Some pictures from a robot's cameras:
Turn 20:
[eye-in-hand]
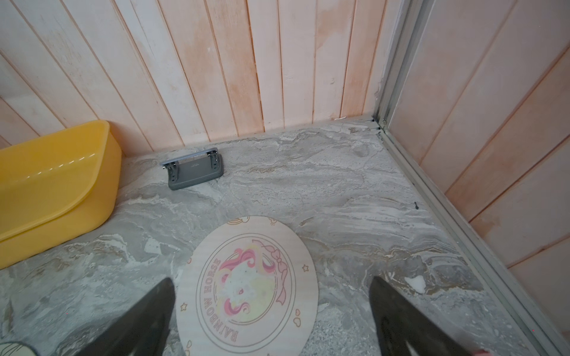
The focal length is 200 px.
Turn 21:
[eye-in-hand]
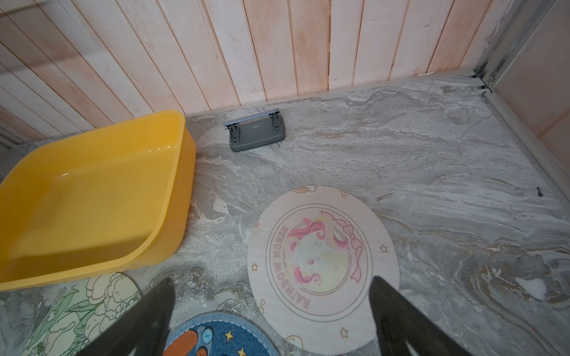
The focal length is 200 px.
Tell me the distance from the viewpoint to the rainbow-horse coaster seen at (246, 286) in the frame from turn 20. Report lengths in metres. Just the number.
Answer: 0.259
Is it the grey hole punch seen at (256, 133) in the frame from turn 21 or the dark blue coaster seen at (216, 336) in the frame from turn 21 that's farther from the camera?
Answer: grey hole punch
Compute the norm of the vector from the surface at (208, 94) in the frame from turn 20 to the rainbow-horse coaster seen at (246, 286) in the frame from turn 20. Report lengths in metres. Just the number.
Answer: 0.339
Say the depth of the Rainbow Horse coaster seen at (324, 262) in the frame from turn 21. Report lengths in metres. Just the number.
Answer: 0.245
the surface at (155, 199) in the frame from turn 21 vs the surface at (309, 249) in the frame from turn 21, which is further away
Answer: surface at (155, 199) in the frame from turn 21
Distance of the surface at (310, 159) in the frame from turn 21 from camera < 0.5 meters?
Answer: Yes.
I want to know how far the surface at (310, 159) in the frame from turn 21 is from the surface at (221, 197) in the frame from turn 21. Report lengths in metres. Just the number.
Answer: 0.159
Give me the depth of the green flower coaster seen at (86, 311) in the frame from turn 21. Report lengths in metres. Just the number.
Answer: 0.281
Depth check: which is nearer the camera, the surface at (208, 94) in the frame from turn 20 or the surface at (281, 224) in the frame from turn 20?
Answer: surface at (281, 224) in the frame from turn 20
